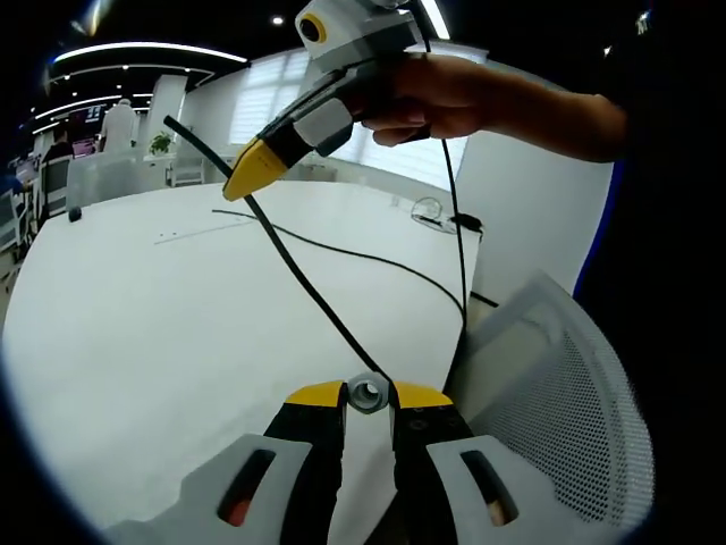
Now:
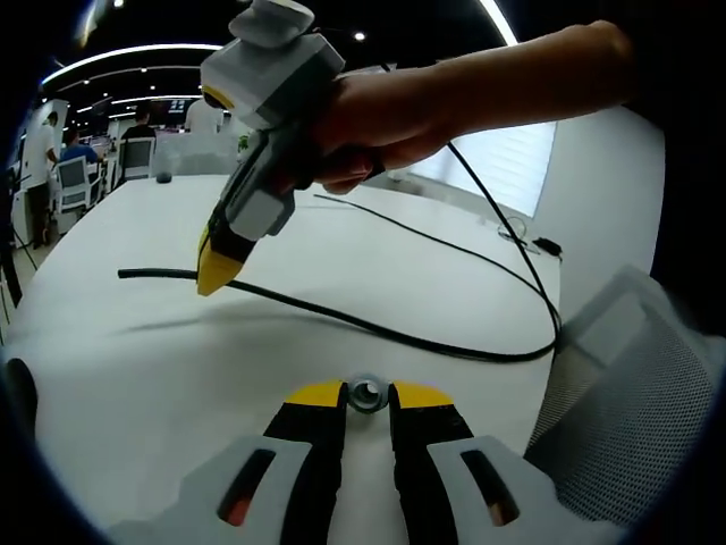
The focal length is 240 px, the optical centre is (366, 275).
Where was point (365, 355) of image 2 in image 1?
[242, 422]
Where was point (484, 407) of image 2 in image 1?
[355, 456]
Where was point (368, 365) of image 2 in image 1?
[245, 431]
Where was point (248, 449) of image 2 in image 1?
on the gripper
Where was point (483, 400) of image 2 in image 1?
[354, 450]
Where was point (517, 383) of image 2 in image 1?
hidden
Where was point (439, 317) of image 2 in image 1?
[316, 361]
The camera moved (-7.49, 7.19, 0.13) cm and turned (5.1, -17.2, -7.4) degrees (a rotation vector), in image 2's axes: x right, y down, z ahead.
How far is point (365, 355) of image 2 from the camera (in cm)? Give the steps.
Match in image 1: (242, 422)
Lens distortion: too large to triangulate
Depth by eye: about 17.9 cm
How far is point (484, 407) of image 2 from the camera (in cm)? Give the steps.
Match in image 1: (355, 456)
Lens distortion: too large to triangulate
Depth by eye: about 15.0 cm
